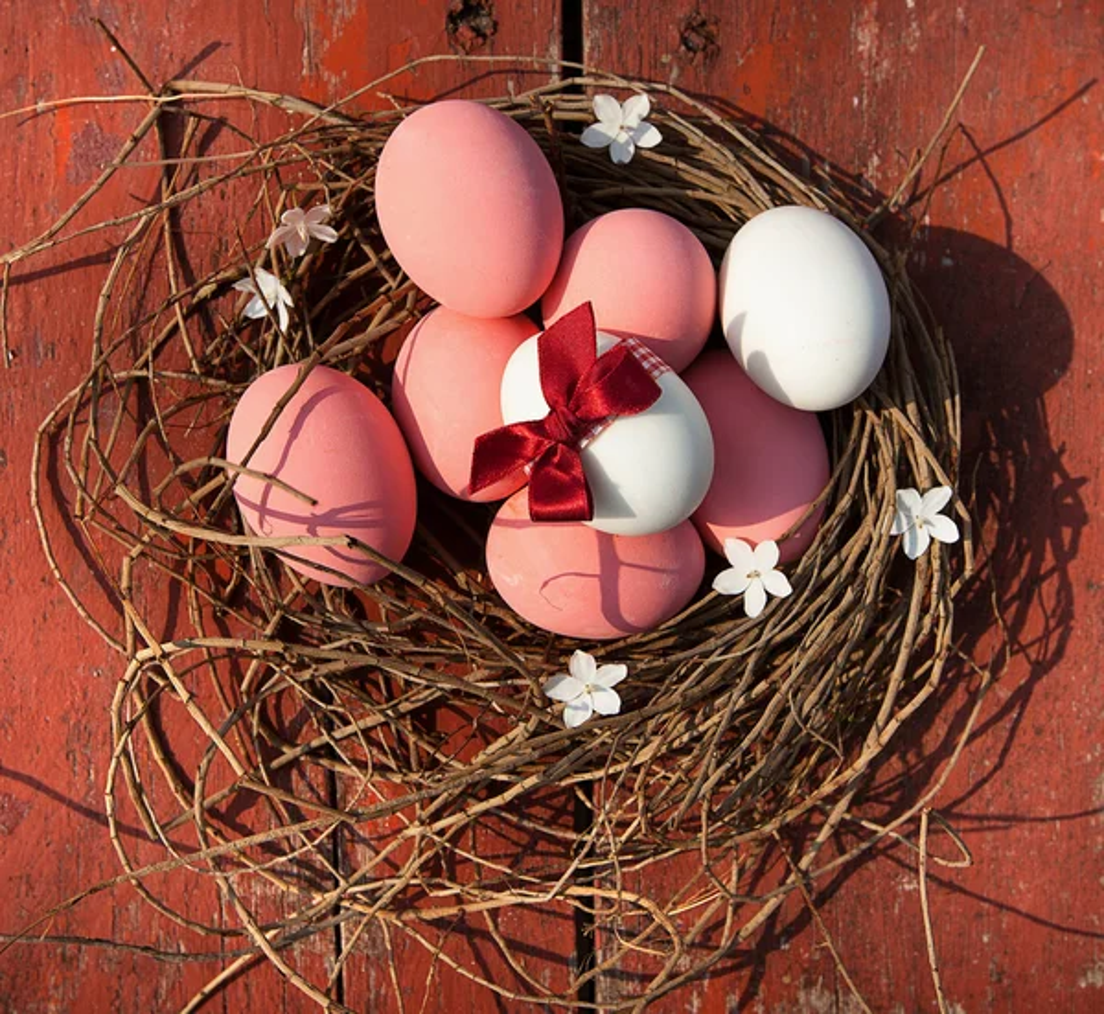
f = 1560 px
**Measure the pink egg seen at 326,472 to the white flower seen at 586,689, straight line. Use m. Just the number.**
0.085

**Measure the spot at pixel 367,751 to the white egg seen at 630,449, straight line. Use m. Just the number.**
0.115

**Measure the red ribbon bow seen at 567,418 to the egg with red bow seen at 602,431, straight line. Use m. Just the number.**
0.009

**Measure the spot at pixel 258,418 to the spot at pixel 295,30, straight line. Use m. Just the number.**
0.128

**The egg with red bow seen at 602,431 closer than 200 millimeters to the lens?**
No.

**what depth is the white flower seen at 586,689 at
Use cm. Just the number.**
39.7

